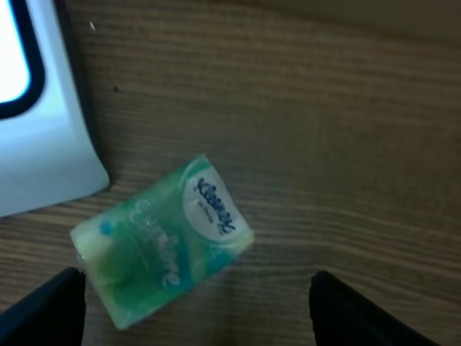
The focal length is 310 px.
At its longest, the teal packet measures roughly 75 mm.
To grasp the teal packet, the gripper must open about 50 mm.
